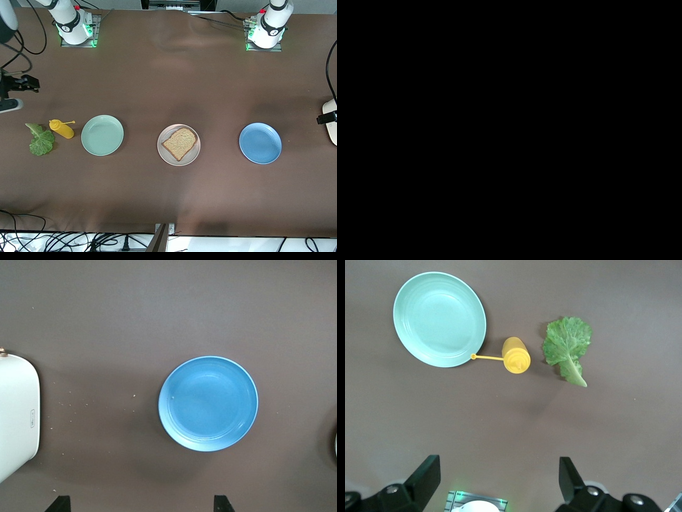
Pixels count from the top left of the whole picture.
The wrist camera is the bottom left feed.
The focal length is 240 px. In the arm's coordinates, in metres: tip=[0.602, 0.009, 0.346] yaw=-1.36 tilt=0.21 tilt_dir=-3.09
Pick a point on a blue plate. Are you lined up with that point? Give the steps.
Blue plate: at (207, 404)
Going straight down, the gripper lands at: (158, 388)
Gap right in the picture ≈ 0.102 m
Gap up in the picture ≈ -0.032 m
Picture right, in the arm's axes = (cos(yaw), sin(yaw)) = (cos(-1.36), sin(-1.36)) = (0.209, -0.978)
Picture up, in the arm's axes = (-sin(yaw), cos(yaw)) = (0.978, 0.209)
Move = gap right * picture right + gap up * picture up = 0.102 * (0.209, -0.978) + (-0.032) * (0.978, 0.209) = (-0.010, -0.106) m
New position = tip + move = (0.602, 0.009) + (-0.010, -0.106) = (0.592, -0.097) m
Length of the move = sqrt((-0.010)^2 + (-0.106)^2) = 0.106 m
Lined up (within 0.02 m)? 0.106 >= 0.02, so no
